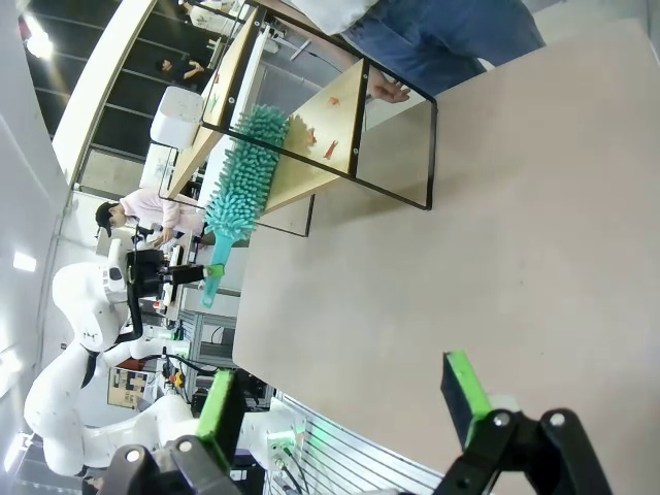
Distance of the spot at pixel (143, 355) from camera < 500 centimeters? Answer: yes
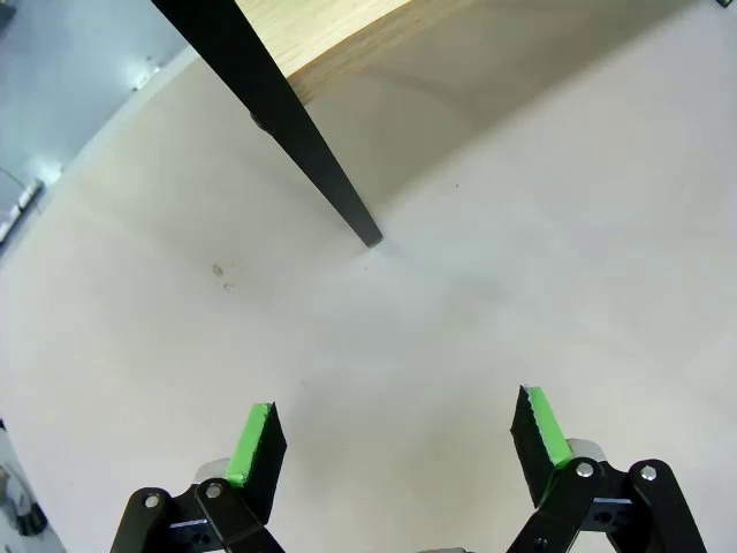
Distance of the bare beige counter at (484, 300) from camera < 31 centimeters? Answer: yes
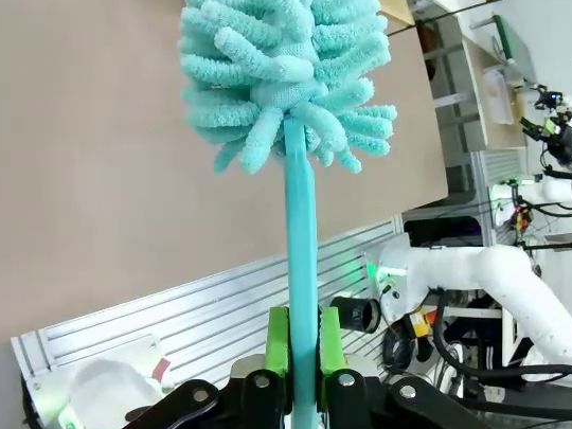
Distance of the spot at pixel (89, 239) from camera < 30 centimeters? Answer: no
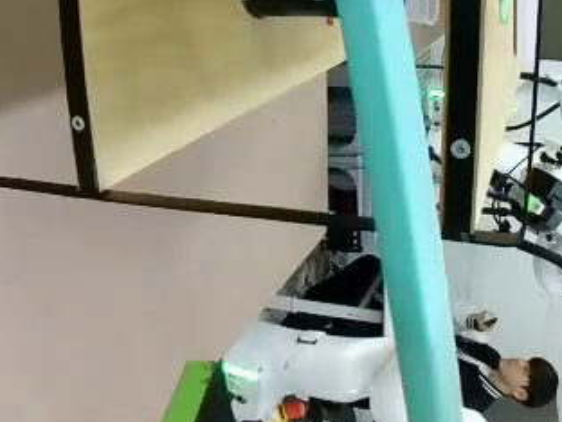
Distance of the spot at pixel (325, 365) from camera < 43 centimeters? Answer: no
